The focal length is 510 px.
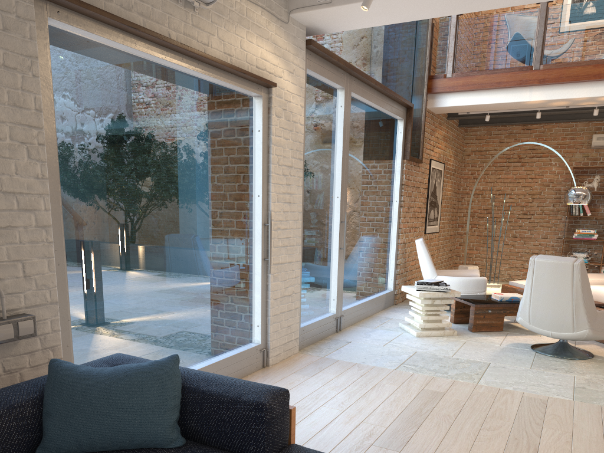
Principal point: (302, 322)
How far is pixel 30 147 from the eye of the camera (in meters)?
2.35

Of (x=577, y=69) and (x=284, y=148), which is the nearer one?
(x=284, y=148)

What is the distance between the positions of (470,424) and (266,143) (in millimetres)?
2622

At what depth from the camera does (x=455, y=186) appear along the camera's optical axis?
10.0 metres

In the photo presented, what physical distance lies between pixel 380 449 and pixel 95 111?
2.45 meters

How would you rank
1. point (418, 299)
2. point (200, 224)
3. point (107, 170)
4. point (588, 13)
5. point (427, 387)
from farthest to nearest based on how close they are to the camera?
1. point (588, 13)
2. point (418, 299)
3. point (427, 387)
4. point (200, 224)
5. point (107, 170)

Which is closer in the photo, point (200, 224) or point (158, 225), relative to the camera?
point (158, 225)

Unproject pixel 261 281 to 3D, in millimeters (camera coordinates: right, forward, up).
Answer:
(-342, 4285, 339)

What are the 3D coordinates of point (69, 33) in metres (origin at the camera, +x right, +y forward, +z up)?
(-1.15, 2.55, 1.43)

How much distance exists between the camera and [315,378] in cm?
423

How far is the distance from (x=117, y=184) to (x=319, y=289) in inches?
111

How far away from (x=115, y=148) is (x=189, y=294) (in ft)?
3.57

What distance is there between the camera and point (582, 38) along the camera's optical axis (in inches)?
260

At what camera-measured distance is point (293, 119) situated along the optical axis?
434 centimetres

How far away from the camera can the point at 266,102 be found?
4027mm

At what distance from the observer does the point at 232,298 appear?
160 inches

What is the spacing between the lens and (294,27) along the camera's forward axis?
4.18 meters

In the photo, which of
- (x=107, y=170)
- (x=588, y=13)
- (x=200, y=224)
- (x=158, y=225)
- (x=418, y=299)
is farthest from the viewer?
(x=588, y=13)

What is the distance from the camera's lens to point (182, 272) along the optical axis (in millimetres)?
3500

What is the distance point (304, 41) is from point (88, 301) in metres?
2.97

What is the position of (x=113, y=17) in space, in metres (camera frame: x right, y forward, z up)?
(-0.95, 2.60, 1.54)

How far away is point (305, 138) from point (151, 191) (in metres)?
2.07

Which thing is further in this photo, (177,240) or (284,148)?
(284,148)
